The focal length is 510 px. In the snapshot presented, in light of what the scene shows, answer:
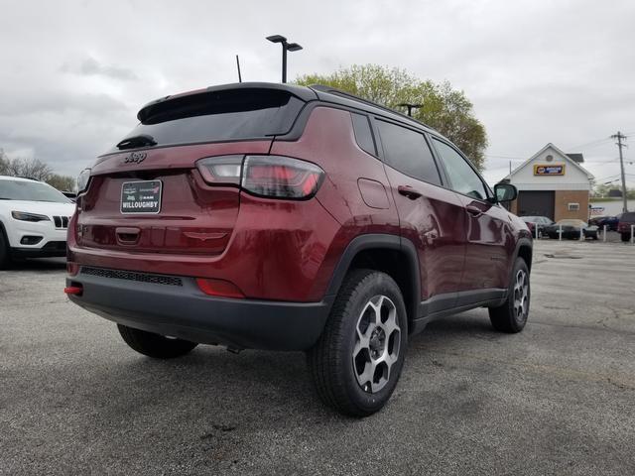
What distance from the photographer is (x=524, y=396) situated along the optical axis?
3.03 m

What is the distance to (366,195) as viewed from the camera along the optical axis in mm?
2637

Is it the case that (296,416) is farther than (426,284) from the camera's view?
No

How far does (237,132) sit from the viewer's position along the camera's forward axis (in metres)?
2.48

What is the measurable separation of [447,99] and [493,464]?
141 feet

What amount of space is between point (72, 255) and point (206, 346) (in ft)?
4.66

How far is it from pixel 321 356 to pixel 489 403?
1.13m

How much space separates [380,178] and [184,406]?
1.65 meters

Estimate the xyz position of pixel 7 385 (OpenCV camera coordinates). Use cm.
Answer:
(-185, 88, 303)

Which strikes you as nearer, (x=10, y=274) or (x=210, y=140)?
(x=210, y=140)

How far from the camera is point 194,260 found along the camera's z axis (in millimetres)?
2303

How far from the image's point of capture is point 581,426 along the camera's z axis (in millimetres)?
2609

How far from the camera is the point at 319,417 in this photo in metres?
2.65

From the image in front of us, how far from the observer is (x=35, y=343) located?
12.9ft

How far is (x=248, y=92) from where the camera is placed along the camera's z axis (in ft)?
8.57

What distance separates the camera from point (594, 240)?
98.1ft

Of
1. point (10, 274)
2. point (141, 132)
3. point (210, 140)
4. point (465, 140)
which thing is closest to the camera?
point (210, 140)

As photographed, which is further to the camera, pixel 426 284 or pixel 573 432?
pixel 426 284

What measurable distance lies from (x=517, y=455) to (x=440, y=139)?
2458 millimetres

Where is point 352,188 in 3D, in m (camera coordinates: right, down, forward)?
(0.18, -0.25, 2.54)

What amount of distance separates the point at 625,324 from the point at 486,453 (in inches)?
152

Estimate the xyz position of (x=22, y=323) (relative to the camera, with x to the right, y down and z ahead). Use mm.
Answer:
(-2657, 772, 4566)

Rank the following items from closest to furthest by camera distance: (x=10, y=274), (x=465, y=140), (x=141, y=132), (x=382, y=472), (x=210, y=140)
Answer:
1. (x=382, y=472)
2. (x=210, y=140)
3. (x=141, y=132)
4. (x=10, y=274)
5. (x=465, y=140)
